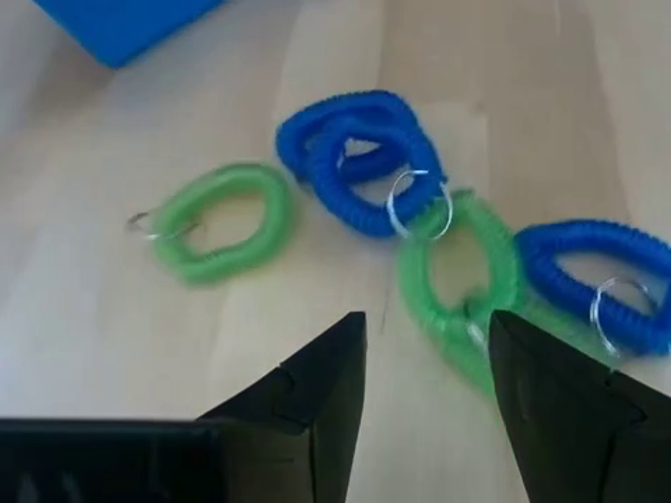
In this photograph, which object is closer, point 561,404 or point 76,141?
point 561,404

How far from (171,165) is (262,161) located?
0.042 metres

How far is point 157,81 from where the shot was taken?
23.9cm

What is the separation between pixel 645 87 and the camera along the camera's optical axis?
0.174m

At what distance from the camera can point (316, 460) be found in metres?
0.063

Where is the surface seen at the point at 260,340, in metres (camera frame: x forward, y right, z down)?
(0.156, -0.025, 0.030)

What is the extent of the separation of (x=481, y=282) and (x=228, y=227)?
0.099 metres

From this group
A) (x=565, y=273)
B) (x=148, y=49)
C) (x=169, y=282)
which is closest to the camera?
(x=565, y=273)

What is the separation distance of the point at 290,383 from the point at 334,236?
0.104 m

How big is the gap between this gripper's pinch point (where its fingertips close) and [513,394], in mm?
31

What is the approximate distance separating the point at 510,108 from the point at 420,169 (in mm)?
60

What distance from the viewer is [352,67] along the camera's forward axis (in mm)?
215

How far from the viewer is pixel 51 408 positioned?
6.29 inches

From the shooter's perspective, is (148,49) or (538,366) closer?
(538,366)

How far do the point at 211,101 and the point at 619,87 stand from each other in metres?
0.182

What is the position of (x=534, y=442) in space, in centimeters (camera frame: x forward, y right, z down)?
(7.2, 3.3, 3.2)

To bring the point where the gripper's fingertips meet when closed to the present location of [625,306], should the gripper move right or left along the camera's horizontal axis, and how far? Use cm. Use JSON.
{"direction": "right", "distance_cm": 6.7}

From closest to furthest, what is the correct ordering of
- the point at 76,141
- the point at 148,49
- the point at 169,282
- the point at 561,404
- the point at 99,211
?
the point at 561,404 < the point at 169,282 < the point at 99,211 < the point at 76,141 < the point at 148,49

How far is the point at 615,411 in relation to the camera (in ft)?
0.190

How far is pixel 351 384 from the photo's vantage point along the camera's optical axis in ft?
0.283

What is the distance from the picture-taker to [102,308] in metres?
0.176

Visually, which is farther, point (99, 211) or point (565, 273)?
point (99, 211)

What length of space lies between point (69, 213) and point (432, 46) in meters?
0.179

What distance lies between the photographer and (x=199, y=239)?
182mm

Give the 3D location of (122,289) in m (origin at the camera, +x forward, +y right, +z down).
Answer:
(0.178, -0.080, 0.015)

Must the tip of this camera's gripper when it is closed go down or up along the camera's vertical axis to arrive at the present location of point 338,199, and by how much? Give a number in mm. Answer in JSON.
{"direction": "up", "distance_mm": 38}

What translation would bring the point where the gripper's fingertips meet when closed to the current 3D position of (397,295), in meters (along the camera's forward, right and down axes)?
(0.045, 0.001, -0.005)
